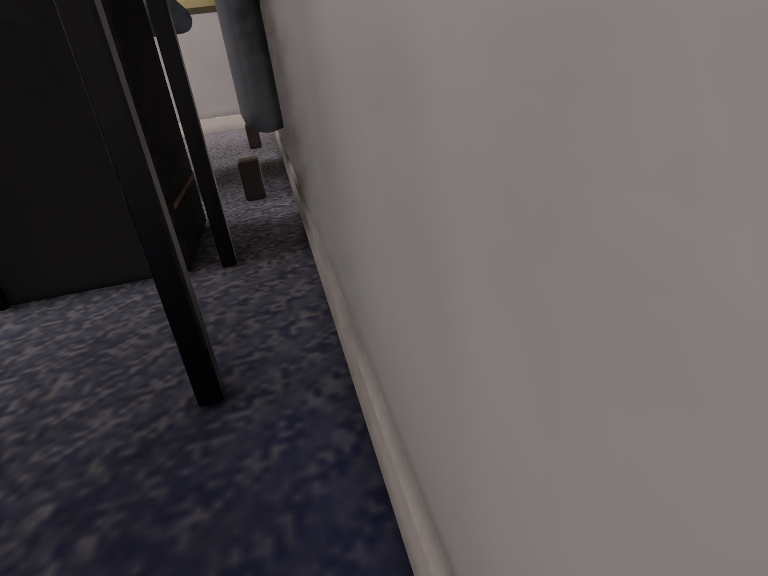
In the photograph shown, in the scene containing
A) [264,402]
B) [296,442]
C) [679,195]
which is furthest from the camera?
[264,402]

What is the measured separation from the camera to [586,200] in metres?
0.076

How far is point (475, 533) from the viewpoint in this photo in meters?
0.190

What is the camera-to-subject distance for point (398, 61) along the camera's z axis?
6.27 inches

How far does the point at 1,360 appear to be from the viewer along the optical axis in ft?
2.374

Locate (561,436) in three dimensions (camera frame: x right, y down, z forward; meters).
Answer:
(0.037, 0.031, 0.101)

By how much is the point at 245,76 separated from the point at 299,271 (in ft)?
2.241

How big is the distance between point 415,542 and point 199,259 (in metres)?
0.859

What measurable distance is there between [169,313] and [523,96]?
491 millimetres

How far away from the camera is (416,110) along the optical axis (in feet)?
0.497

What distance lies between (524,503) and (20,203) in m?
1.001

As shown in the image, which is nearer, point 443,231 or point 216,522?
point 443,231

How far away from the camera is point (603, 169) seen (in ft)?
0.232

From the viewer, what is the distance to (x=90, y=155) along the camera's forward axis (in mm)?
840

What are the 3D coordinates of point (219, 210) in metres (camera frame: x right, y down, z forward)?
(-0.311, -0.146, 0.913)

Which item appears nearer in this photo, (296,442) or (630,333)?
(630,333)

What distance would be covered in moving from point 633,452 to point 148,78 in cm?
109.1

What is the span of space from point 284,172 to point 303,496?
1.499 metres

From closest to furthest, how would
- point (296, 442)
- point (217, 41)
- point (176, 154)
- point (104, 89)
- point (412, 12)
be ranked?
1. point (412, 12)
2. point (104, 89)
3. point (296, 442)
4. point (176, 154)
5. point (217, 41)

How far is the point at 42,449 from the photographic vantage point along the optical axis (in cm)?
52.9

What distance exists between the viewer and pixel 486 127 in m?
0.106

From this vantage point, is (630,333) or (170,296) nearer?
(630,333)

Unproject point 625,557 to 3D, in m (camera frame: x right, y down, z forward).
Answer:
(0.043, 0.048, 0.087)
